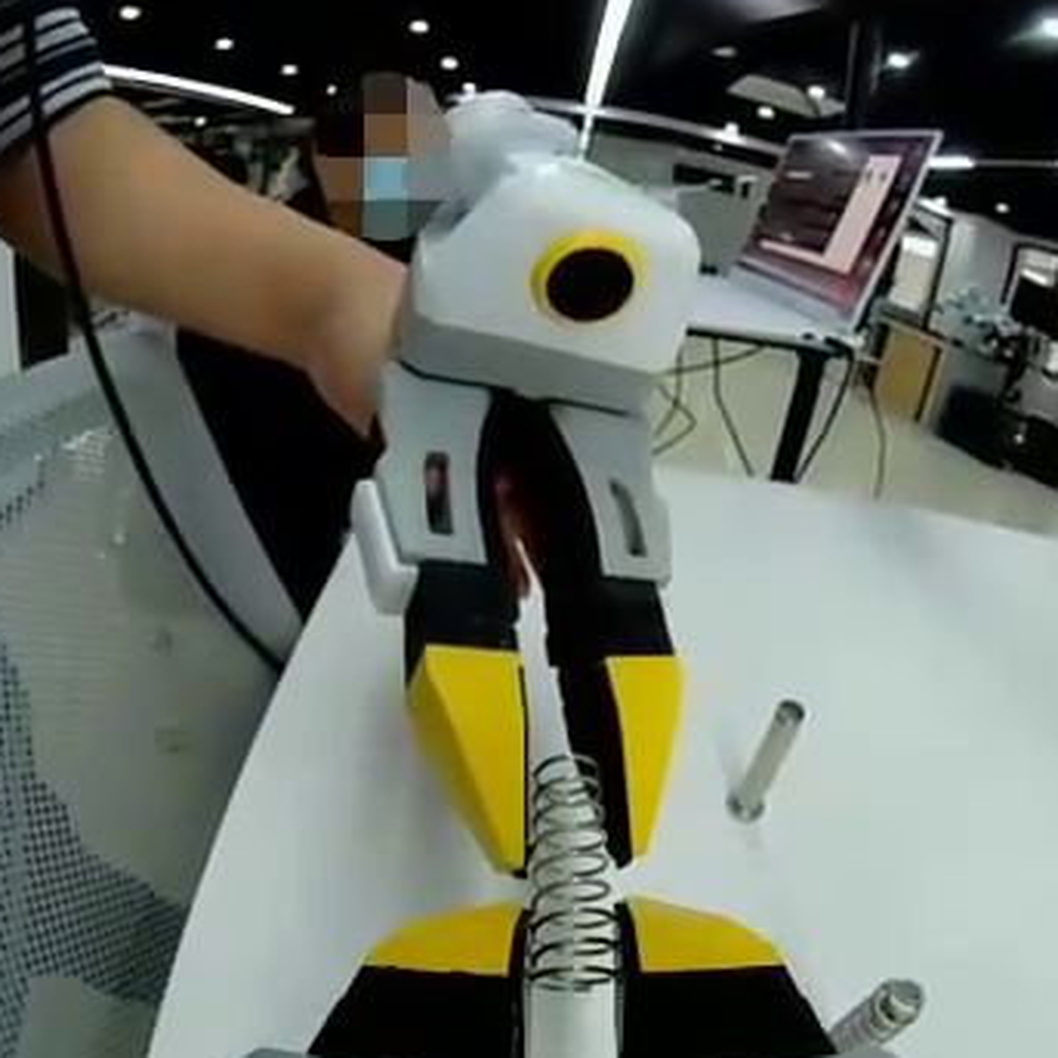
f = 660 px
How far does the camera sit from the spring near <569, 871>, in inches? About 5.0 inches.
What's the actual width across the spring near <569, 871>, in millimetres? Best guess: 17 millimetres.
